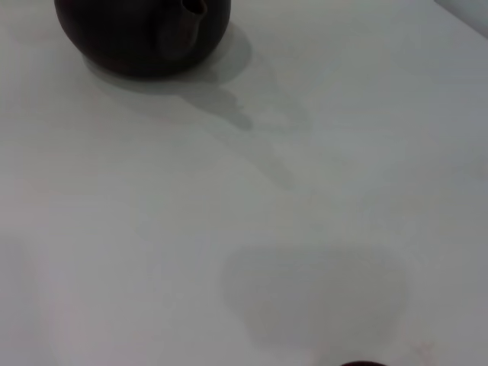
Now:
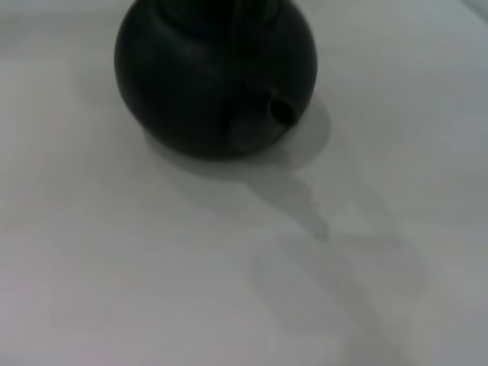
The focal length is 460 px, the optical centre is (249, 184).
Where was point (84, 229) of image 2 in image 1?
[39, 138]
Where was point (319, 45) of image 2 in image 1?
out of view
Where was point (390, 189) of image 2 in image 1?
[303, 92]
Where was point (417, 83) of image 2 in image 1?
[325, 14]
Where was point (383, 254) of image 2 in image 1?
[297, 137]
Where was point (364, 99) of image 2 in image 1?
[280, 28]
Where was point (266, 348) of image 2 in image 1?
[202, 206]
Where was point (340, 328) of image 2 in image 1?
[262, 189]
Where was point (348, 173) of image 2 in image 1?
[267, 83]
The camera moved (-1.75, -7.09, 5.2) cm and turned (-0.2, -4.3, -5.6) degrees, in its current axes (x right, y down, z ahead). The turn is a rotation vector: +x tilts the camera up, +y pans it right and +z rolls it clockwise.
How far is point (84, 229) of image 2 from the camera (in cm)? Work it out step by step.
Same point in image 1: (39, 138)
Lens distortion: small
With the camera's turn undone = (39, 138) rotated by (0.2, 4.3, 5.6) degrees = (85, 120)
Disparity in y = 120 - 229 = -109 px
Pixels from centre = 120 - 184 = -64 px
Depth = (focal length * move down - pixels from centre * move ahead) / disparity = (460 * (-7.09) - (-64) * 5.2) / (-109) = (-3261.4 - (-332.8)) / (-109) = -2928.6 / (-109) = 26.9 cm
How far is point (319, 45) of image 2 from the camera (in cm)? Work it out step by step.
Same point in image 1: out of view, so can't triangulate
Estimated depth ~ 41.2 cm
